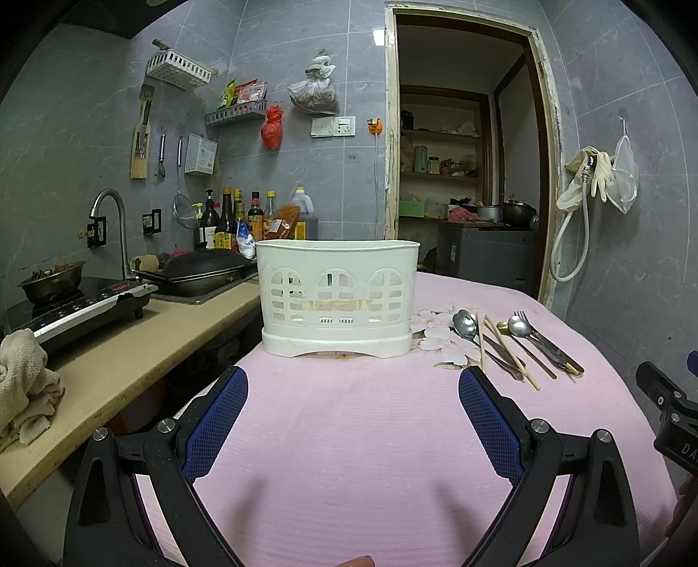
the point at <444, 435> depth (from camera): 0.182 meters
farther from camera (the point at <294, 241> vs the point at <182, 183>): the point at <182, 183>
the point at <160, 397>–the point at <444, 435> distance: 0.308 meters
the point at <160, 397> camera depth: 0.244 meters
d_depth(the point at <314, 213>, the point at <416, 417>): 0.742 meters
